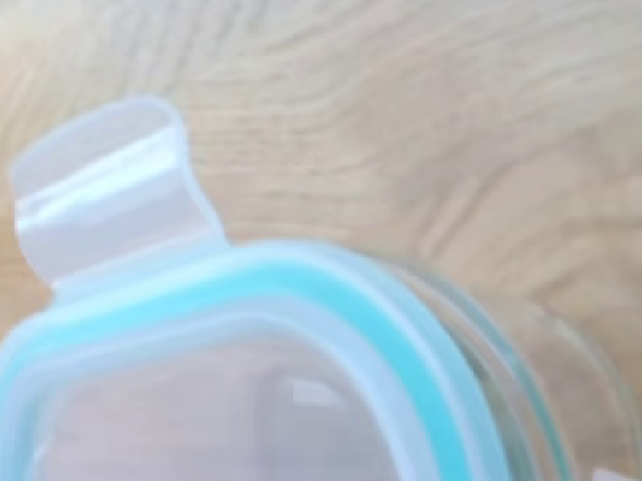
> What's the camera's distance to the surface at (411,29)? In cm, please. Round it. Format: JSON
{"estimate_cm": 21}
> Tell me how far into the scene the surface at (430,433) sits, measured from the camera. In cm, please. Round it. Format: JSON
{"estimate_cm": 13}
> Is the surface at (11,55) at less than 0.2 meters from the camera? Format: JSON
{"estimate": false}
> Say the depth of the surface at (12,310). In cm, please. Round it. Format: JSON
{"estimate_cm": 32}
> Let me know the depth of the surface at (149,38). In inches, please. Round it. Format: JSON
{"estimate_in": 10}
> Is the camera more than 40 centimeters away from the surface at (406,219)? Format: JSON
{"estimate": false}
